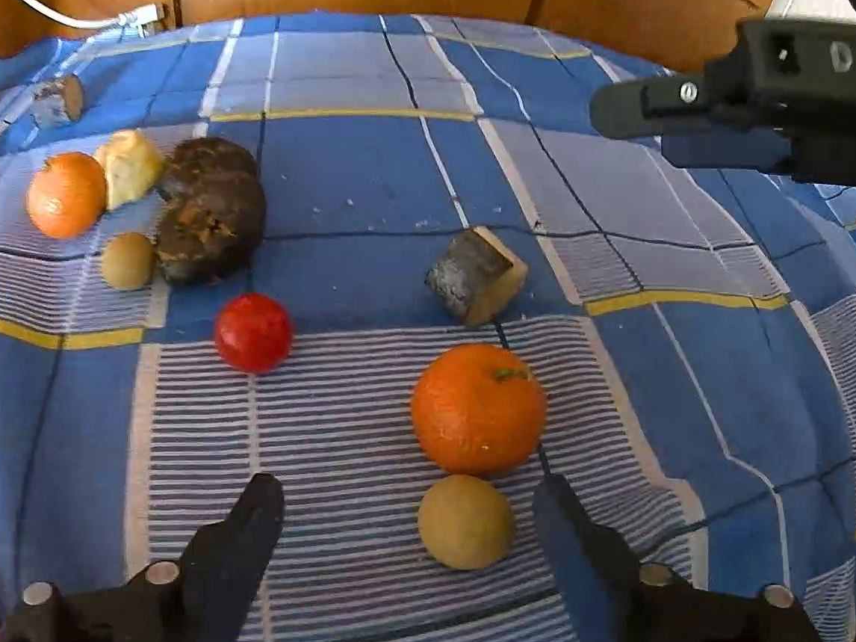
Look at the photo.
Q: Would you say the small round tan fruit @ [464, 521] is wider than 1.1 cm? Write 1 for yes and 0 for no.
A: 1
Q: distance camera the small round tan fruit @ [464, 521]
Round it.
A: From the viewpoint of this photo, the small round tan fruit @ [464, 521] is 11 cm away.
